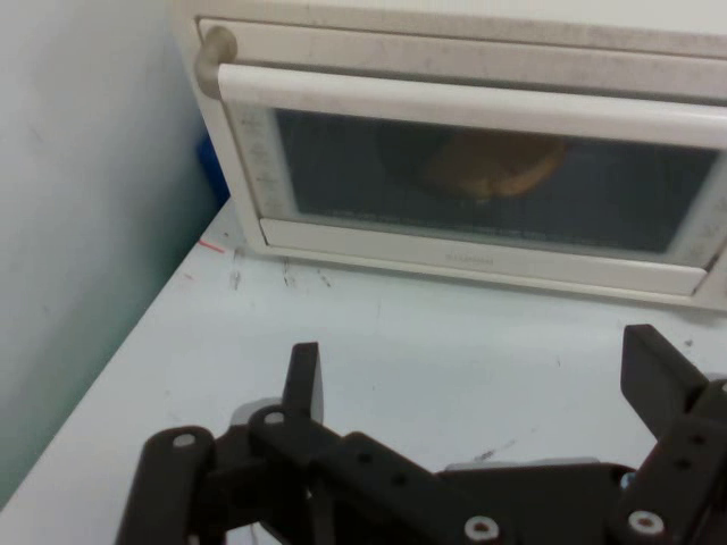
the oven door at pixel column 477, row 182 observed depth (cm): 57.0
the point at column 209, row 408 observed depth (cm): 63.4
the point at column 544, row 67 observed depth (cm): 43.4
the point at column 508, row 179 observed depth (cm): 55.9
